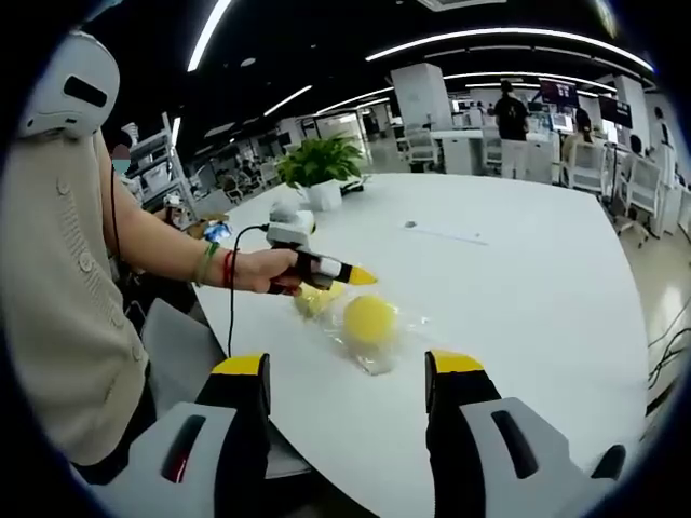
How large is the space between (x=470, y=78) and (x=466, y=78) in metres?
0.086

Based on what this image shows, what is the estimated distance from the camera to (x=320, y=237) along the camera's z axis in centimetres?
77.2

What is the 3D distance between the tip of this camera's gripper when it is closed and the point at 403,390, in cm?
20.6

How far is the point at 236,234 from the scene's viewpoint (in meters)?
1.106

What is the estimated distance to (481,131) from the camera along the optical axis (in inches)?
93.94

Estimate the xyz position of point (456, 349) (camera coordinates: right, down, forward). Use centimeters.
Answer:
(16.8, 14.4, 30.0)

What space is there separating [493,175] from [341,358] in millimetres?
3281

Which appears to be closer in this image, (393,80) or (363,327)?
(363,327)

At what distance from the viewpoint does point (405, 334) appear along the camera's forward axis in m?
0.356

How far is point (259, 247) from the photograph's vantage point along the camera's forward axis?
85.4cm

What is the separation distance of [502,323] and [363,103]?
6.231m

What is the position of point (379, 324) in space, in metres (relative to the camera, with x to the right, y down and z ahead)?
(0.050, 0.105, 0.332)

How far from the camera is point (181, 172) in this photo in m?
1.781

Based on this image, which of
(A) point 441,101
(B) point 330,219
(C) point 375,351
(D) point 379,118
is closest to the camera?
(C) point 375,351

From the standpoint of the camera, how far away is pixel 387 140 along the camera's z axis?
16.376ft

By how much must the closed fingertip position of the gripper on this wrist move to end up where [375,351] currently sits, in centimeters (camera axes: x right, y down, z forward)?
(3.4, 9.9, 21.4)

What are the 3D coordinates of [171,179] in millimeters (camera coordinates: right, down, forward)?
(-1871, -807, 1796)

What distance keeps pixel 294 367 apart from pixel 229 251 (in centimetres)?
21.9

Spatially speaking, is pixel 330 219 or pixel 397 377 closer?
pixel 397 377

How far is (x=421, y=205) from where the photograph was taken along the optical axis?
0.787m

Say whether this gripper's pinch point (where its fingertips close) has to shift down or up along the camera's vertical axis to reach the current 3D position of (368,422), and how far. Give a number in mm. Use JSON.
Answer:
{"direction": "down", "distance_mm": 166}

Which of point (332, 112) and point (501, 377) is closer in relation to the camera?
point (501, 377)

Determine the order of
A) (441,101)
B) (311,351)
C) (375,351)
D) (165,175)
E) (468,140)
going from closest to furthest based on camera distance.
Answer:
(375,351) → (311,351) → (165,175) → (468,140) → (441,101)

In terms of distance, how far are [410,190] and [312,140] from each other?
47.3 centimetres

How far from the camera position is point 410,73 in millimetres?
3934

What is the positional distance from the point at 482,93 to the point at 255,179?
20.510ft

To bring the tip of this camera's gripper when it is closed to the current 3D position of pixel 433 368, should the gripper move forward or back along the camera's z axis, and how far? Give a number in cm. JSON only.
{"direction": "back", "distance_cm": 4.3}
